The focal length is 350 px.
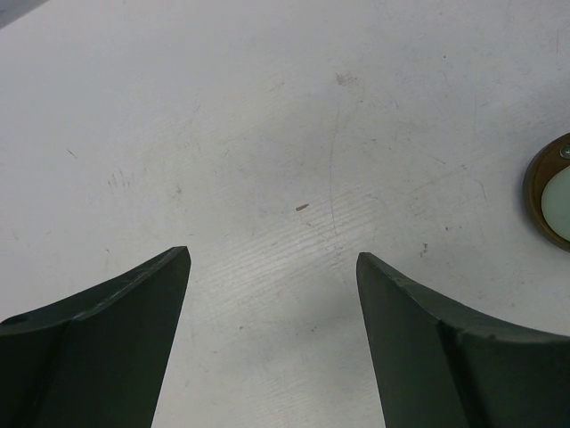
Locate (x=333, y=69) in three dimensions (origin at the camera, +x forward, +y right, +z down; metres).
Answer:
(0.337, 0.049, -0.144)

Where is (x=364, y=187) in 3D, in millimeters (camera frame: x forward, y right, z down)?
(319, 74, -27)

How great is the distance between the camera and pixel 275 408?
30.8 cm

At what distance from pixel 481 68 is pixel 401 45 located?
0.075 meters

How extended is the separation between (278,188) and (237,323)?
0.131 m

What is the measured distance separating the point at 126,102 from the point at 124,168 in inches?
2.89

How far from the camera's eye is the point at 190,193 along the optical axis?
1.137ft

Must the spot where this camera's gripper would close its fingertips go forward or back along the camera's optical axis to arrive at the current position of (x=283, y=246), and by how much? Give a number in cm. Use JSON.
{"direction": "forward", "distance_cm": 17.5}

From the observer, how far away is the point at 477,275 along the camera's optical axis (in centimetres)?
29.4

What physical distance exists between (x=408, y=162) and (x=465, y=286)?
0.385 feet

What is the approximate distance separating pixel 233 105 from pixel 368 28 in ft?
0.492

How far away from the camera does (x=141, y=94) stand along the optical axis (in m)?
0.370

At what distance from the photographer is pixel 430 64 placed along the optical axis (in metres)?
0.322

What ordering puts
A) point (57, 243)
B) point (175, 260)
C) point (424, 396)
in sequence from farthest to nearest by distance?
point (57, 243)
point (175, 260)
point (424, 396)

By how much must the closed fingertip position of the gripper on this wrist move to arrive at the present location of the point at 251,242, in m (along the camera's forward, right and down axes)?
(0.181, -0.025, 0.006)

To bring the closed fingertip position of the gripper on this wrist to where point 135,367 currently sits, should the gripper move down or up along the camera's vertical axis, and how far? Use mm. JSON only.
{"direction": "down", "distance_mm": 26}

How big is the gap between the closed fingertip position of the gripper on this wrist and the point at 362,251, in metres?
0.180

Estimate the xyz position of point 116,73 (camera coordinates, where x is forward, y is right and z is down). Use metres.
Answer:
(0.378, -0.182, -0.157)

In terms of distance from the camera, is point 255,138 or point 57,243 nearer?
point 255,138

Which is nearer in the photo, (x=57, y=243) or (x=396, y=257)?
(x=396, y=257)

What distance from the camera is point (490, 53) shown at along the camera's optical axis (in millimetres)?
314

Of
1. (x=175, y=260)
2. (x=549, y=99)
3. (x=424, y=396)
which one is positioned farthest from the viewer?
(x=549, y=99)

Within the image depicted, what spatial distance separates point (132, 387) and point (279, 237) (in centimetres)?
23.4

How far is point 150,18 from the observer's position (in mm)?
379

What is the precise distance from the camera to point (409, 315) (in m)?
0.086

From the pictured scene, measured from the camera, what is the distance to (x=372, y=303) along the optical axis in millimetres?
122
